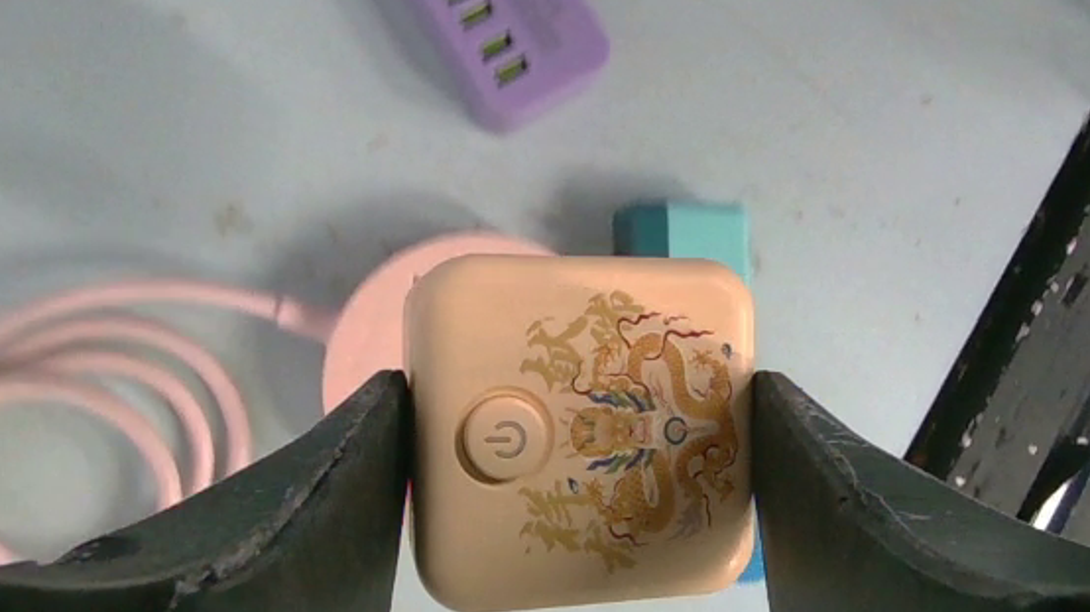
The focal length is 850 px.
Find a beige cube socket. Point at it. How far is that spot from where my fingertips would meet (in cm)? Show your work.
Where the fingertips would meet: at (586, 392), depth ~ 14.9 cm
Beige cube socket: at (579, 357), depth ~ 13.3 cm
Ahead = object depth - fingertip depth = 13.3 - 14.9 = -1.6 cm
Right of the fingertips ~ -0.1 cm
Down from the fingertips ~ -0.7 cm
Total distance = sqrt(ahead**2 + right**2 + down**2) = sqrt((-1.6)**2 + (-0.1)**2 + (-0.7)**2) = 1.7 cm
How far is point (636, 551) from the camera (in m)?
0.13
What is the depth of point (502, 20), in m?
0.28
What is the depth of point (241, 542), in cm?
7.6
